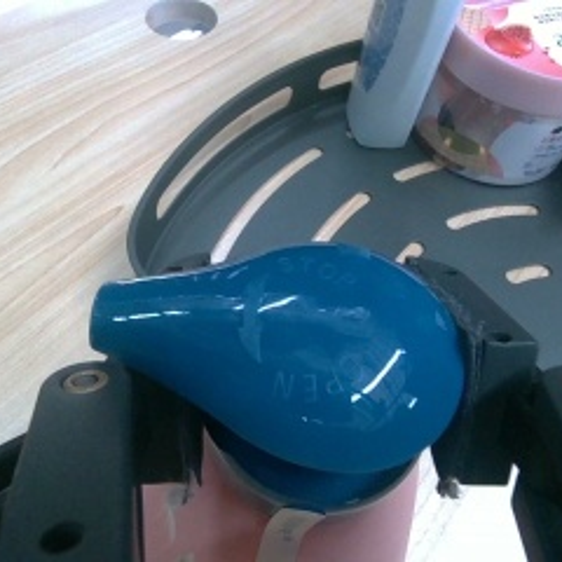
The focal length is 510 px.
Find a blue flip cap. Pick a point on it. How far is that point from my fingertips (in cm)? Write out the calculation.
Where the fingertips would meet: pixel (303, 315), depth: about 11.4 cm
Blue flip cap: pixel (291, 340), depth: about 7.3 cm
Ahead = object depth - fingertip depth = 7.3 - 11.4 = -4.1 cm
Right of the fingertips: about -0.5 cm
Down from the fingertips: about 0.1 cm
Total distance = sqrt(ahead^2 + right^2 + down^2) = sqrt((-4.1)^2 + (-0.5)^2 + 0.1^2) = 4.1 cm
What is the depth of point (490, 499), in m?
0.197
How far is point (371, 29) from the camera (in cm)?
25.7
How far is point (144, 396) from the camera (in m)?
0.080
